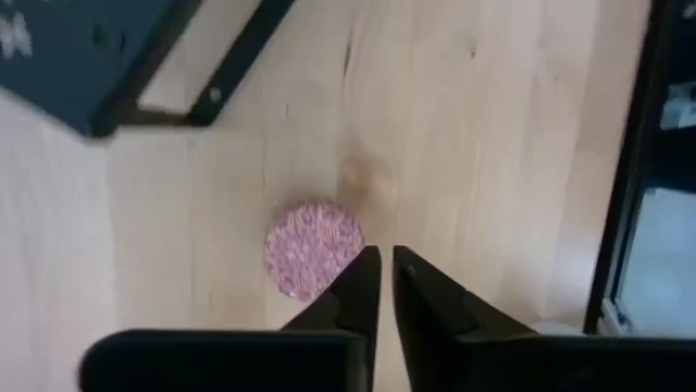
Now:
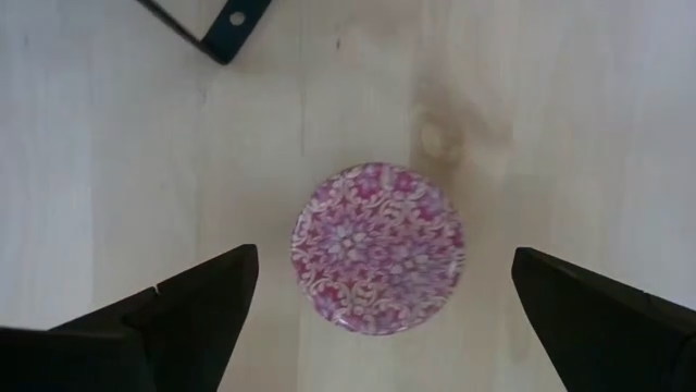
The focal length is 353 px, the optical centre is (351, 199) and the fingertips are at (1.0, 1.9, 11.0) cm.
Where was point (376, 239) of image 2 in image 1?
[315, 248]
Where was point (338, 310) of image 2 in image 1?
[292, 289]
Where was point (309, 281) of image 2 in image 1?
[275, 274]
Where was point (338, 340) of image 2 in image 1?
[291, 305]
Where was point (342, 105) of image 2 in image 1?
[290, 152]
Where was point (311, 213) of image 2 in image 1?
[275, 235]
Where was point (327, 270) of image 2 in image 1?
[286, 267]
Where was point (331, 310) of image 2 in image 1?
[287, 289]
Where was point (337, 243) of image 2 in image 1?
[292, 251]
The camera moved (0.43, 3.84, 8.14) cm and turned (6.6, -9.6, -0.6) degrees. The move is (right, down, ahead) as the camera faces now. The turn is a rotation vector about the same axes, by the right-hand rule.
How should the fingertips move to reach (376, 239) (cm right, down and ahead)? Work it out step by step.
Same point in image 1: (315, 248)
Lens distortion: small
With the camera's turn undone = (315, 248) rotated by (-6.6, 9.6, 0.6) degrees = (373, 290)
Disparity in y = 290 − 239 = 51 px
Pixels from centre = 290 − 199 = 91 px
Depth = (focal length × move down − pixels from centre × move ahead) / disparity = (353 × 3.84 − 91 × 8.14) / 51 = (1355.52 − 740.74) / 51 = 614.78 / 51 = 12.1 cm
Right of the camera = (x − centre x) × depth / focal length = (376 − 351) × 12.1 / 353 = 0.9 cm
Down from the camera = (y − centre y) × depth / focal length = (239 − 199) × 12.1 / 353 = 1.4 cm
Offset = (right, down, depth) − fingertips = (0.9, 1.4, 12.1) − (1.0, 1.9, 11.0) = (-0.1, -0.5, 1.1) cm
Between the fingers? maybe
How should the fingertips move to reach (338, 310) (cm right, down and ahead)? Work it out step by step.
Same point in image 1: (292, 289)
Lens distortion: small
With the camera's turn undone = (292, 289) rotated by (-6.6, 9.6, 0.6) degrees = (350, 332)
Disparity in y = 332 − 310 = 22 px
Pixels from centre = 332 − 199 = 133 px
Depth = (focal length × move down − pixels from centre × move ahead) / disparity = (353 × 3.84 − 133 × 8.14) / 22 = (1355.52 − 1082.62) / 22 = 272.9 / 22 = 12.4 cm
Right of the camera = (x − centre x) × depth / focal length = (338 − 351) × 12.4 / 353 = -0.5 cm
Down from the camera = (y − centre y) × depth / focal length = (310 − 199) × 12.4 / 353 = 3.9 cm
Offset = (right, down, depth) − fingertips = (-0.5, 3.9, 12.4) − (1.0, 1.9, 11.0) = (-1.5, 2.0, 1.4) cm
Between the fingers? no
